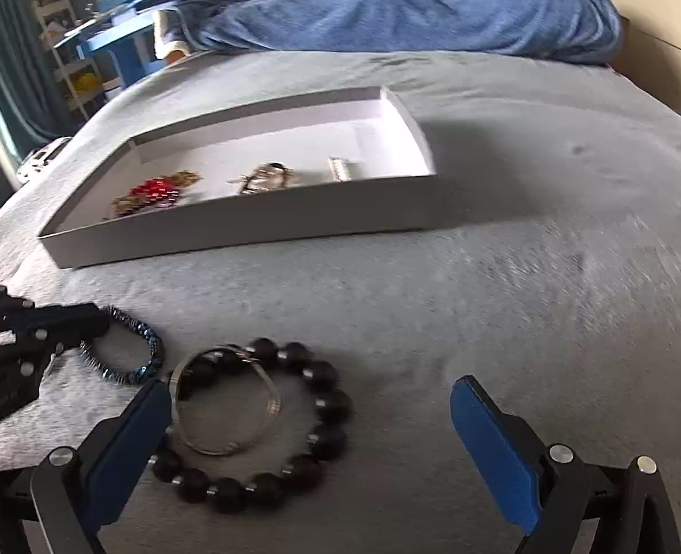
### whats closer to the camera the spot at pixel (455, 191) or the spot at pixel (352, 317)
the spot at pixel (352, 317)

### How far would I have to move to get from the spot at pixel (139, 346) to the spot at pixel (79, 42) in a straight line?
192 cm

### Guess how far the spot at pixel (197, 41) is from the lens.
83 cm

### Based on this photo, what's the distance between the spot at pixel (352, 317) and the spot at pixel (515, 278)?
9 cm

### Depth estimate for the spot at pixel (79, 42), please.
108 cm

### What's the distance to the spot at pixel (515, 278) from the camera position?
17 cm

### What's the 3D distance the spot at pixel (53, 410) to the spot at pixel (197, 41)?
109 cm

